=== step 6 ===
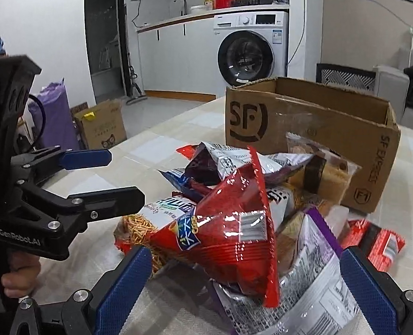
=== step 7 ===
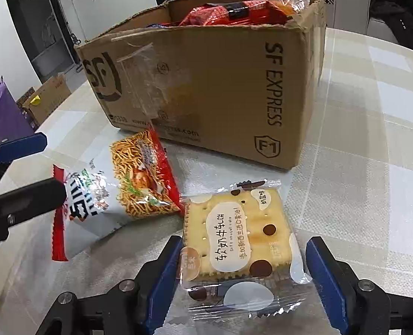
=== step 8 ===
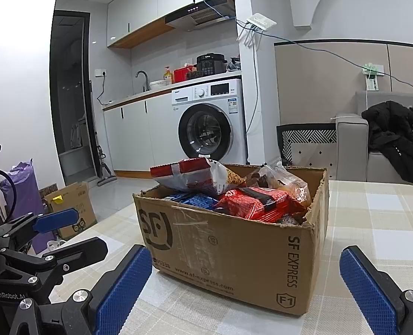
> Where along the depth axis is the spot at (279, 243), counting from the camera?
166 mm
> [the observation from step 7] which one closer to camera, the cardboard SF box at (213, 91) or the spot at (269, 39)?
The spot at (269, 39)
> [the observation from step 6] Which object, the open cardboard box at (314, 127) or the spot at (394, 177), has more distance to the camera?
The spot at (394, 177)
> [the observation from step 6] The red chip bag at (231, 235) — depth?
117 mm
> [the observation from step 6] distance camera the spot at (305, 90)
344 mm
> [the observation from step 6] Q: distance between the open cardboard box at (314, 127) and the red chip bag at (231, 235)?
154 mm
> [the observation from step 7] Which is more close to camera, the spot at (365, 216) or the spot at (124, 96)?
The spot at (365, 216)
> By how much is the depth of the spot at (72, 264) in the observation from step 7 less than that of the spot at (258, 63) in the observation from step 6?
1579 mm
